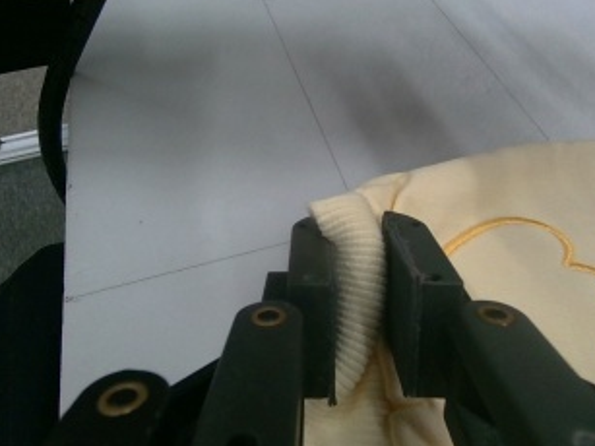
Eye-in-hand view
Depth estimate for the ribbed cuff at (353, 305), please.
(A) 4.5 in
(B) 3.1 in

(B)

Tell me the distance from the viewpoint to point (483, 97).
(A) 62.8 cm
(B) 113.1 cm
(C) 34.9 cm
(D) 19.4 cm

(D)

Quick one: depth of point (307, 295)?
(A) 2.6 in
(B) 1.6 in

(A)

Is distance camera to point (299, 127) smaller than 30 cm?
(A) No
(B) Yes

(B)

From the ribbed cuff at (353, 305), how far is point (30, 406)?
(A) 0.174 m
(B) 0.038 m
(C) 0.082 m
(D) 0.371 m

(A)

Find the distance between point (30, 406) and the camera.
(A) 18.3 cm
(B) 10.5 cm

(A)

